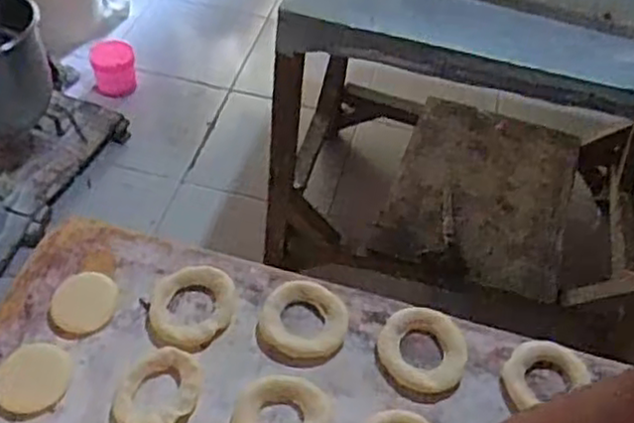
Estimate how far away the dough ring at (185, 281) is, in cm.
53.7
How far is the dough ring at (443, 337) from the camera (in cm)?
53.2
